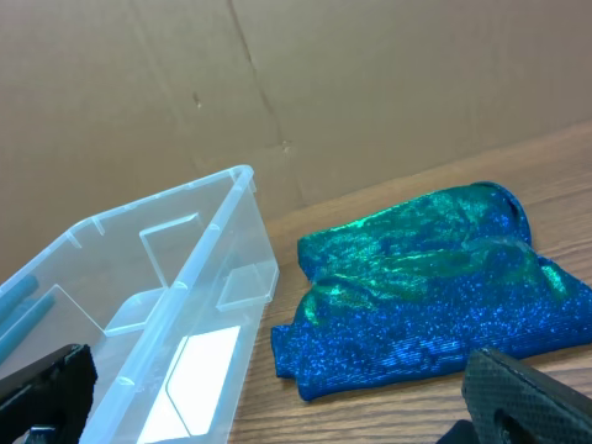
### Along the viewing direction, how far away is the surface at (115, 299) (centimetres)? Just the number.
54.6

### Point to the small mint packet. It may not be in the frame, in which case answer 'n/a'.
n/a

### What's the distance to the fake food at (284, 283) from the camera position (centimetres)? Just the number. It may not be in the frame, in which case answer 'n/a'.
n/a

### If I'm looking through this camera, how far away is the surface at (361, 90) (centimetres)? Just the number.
57.2

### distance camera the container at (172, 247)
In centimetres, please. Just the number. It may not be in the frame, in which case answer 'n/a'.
54.3

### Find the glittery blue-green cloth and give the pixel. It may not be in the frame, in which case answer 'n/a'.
(444, 290)

